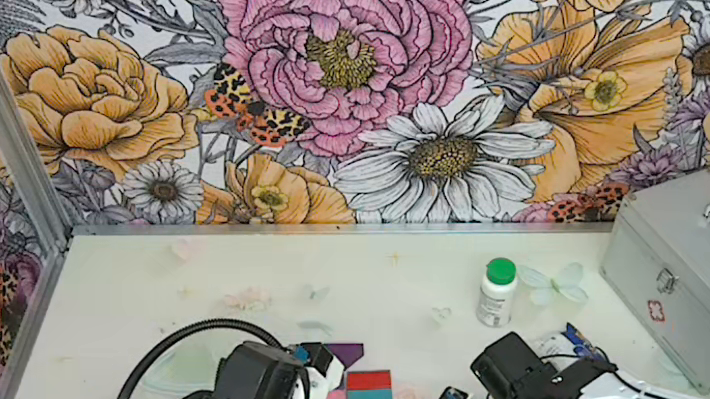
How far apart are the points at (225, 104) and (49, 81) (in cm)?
24.2
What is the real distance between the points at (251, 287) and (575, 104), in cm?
55.4
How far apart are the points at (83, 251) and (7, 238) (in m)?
0.124
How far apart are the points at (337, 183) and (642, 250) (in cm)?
48.0
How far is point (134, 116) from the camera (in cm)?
111.1
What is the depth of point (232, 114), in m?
1.110
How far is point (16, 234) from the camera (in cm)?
115.7
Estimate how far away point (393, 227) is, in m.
1.284
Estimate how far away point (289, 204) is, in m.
1.248
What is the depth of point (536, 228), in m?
1.292
